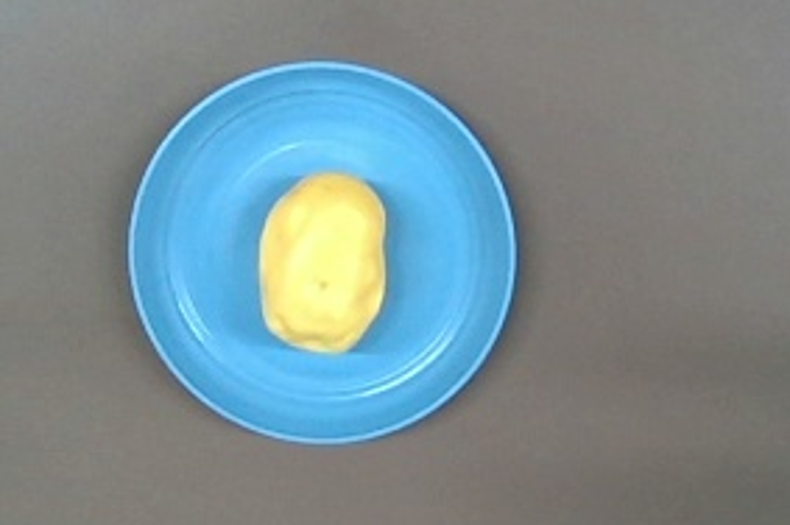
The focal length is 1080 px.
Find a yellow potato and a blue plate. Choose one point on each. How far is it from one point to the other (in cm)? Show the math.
Yellow potato: at (325, 227), depth ~ 52.4 cm
Blue plate: at (300, 118), depth ~ 55.9 cm
Offset across the image ~ 6.0 cm
Depth offset = 55.9 - 52.4 = 3.5 cm
Distance = sqrt(offset across the image**2 + depth offset**2) = sqrt(6.0**2 + 3.5**2) = 6.9 cm
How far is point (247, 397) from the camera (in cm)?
57.9
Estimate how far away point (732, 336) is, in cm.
58.8
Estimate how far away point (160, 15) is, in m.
0.561
